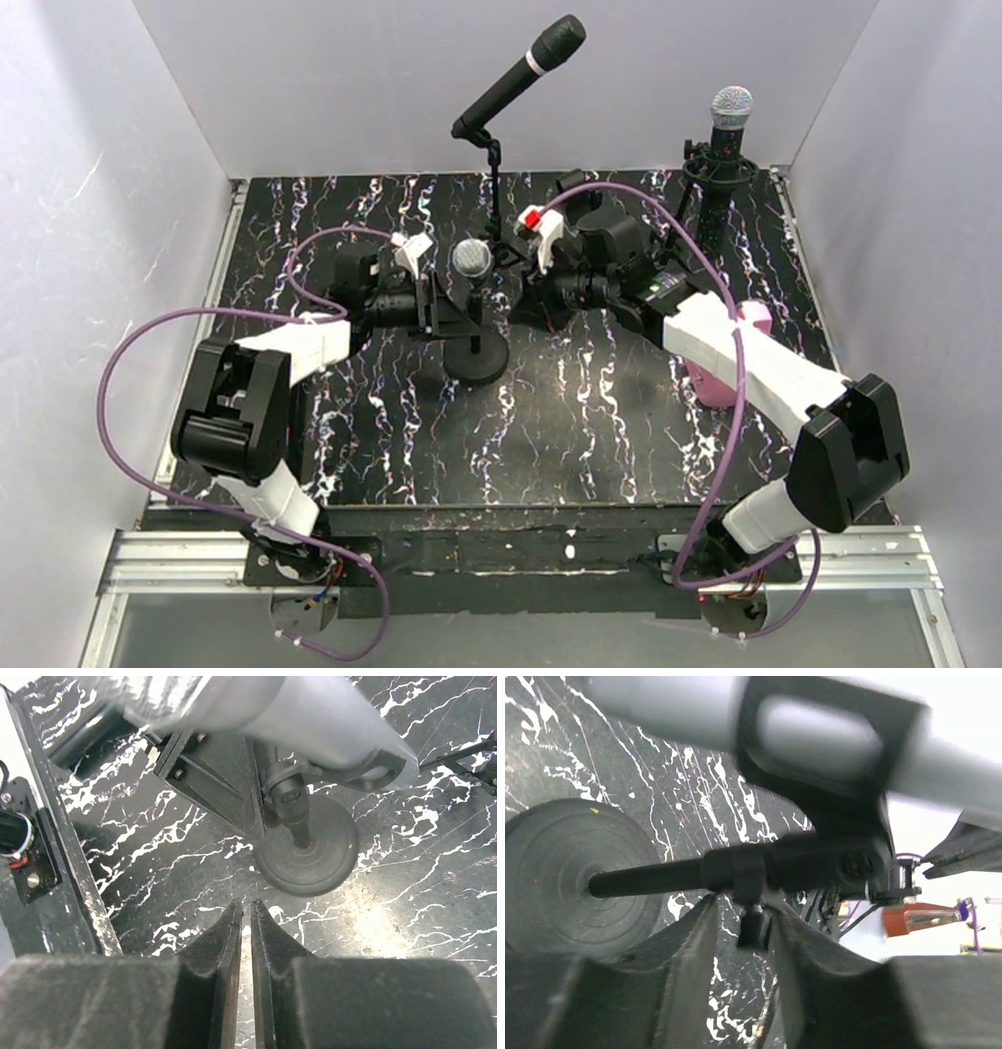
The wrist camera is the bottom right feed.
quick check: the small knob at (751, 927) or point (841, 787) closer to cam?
Point (841, 787)
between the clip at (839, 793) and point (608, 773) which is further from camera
Point (608, 773)
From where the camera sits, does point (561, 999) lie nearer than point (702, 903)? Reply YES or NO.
YES
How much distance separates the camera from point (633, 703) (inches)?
3.7 inches
